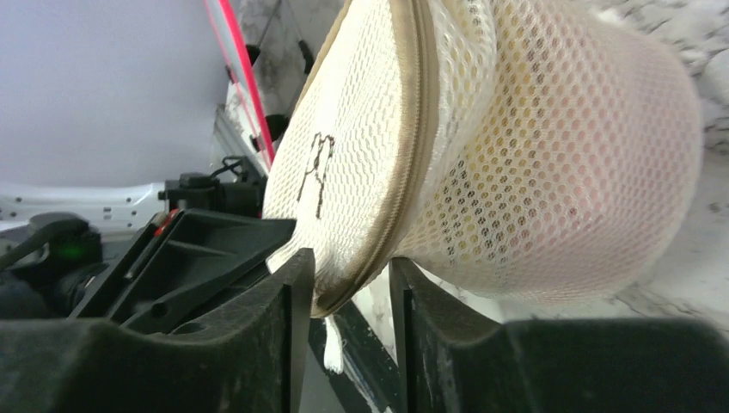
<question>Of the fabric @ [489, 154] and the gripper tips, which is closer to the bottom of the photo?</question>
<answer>The gripper tips are closer to the bottom edge than the fabric @ [489, 154].</answer>
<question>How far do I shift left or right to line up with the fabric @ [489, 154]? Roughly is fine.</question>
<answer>52 mm right.</answer>
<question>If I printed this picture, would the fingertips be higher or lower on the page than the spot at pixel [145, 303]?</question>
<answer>The fingertips are higher in the picture.</answer>
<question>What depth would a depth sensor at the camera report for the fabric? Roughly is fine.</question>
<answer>About 136 mm from the camera.</answer>
